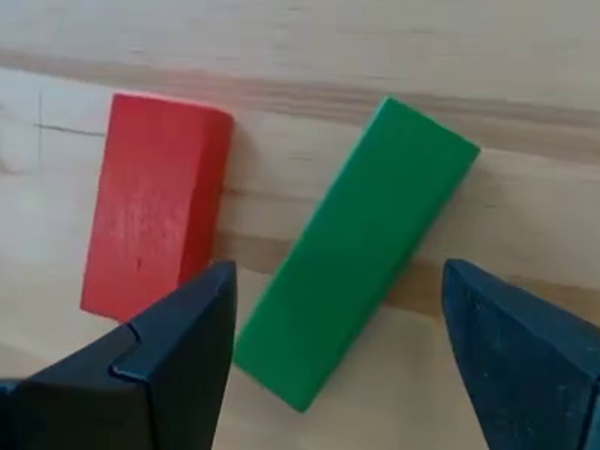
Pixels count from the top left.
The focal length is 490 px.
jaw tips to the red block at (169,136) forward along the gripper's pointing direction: 31 mm
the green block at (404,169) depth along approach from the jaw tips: 13 mm
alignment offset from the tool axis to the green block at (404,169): Right 14 mm, up 21 mm
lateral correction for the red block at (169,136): Left
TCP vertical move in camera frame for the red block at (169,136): Up
